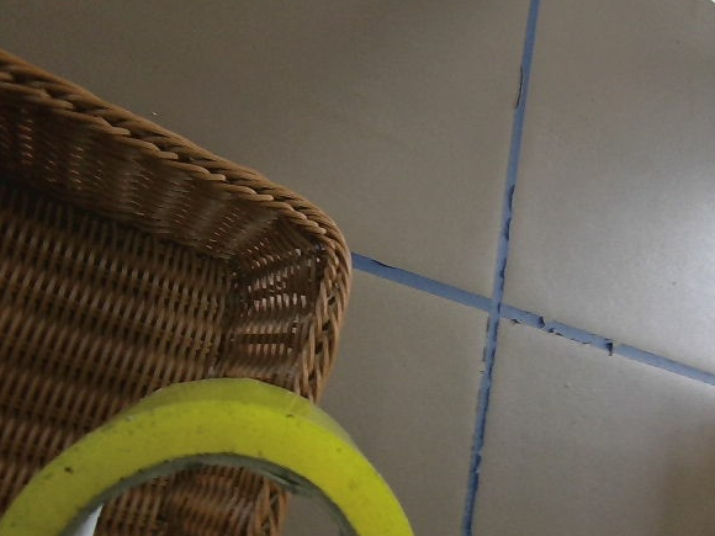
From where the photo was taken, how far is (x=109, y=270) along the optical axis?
0.291 metres

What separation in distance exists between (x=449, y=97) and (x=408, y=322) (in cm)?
17.0

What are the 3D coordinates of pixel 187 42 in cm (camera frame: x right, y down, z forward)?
(-9.9, -13.2, 33.6)

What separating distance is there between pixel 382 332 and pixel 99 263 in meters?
0.176

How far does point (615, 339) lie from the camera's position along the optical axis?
482mm

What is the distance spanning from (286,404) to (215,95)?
0.253m

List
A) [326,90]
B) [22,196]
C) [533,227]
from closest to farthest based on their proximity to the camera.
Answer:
[22,196] < [326,90] < [533,227]

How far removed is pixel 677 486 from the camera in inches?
19.49

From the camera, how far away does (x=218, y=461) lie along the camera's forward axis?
5.06 inches

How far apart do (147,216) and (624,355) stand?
39.6 cm

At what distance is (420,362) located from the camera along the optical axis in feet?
1.265

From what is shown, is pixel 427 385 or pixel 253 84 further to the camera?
pixel 427 385

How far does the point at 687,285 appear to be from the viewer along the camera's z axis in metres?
0.540

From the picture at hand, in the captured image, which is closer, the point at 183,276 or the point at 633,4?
the point at 183,276

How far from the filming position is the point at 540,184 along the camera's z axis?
462 millimetres

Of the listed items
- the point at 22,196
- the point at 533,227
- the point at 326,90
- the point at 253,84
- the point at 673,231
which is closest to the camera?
the point at 22,196

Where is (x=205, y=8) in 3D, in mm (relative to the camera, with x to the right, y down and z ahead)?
(-91, -155, 344)

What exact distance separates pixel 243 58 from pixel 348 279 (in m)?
0.161

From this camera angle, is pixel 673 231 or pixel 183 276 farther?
pixel 673 231

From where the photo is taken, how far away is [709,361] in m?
0.541

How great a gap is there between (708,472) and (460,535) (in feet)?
0.931

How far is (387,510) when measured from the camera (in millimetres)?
134

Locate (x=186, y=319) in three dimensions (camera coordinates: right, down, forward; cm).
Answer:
(-9.1, 2.8, 30.5)
